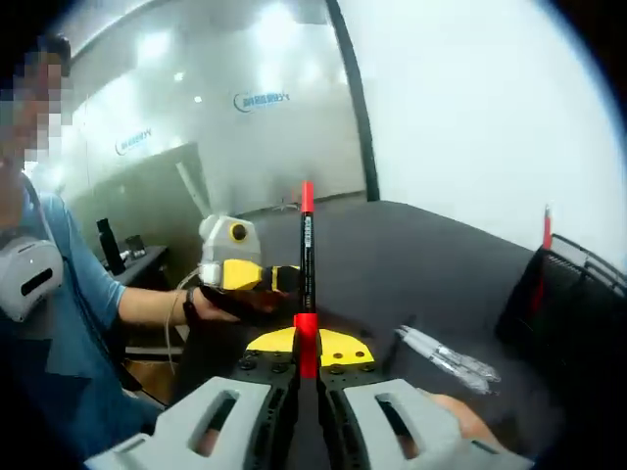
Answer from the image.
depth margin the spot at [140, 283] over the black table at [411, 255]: 7 inches
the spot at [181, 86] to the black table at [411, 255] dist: 42 inches
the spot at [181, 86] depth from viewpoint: 24 inches
